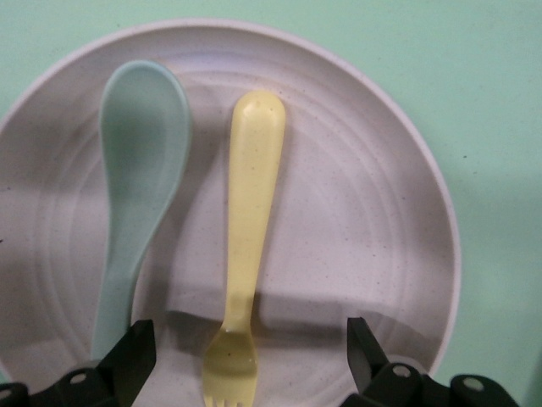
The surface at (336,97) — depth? 14.1 cm.
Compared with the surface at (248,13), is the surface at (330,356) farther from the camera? Yes.
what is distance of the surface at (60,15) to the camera 14.3 cm.
